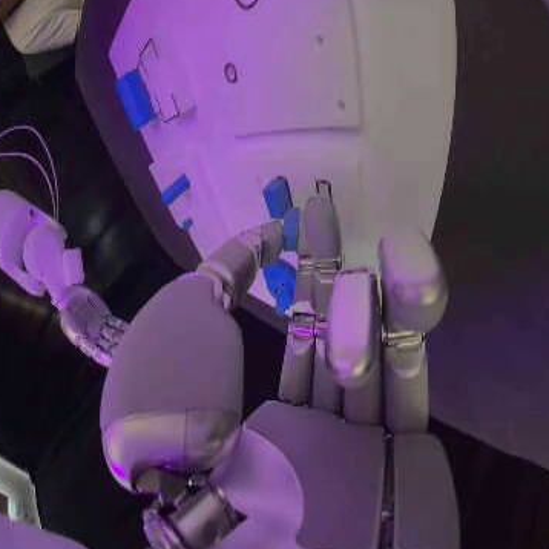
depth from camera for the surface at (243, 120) 14.2 centimeters
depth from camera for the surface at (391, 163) 10.3 centimeters
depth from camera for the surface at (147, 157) 31.5 centimeters
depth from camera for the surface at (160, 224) 50.8 centimeters
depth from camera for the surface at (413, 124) 8.4 centimeters
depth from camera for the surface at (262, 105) 12.4 centimeters
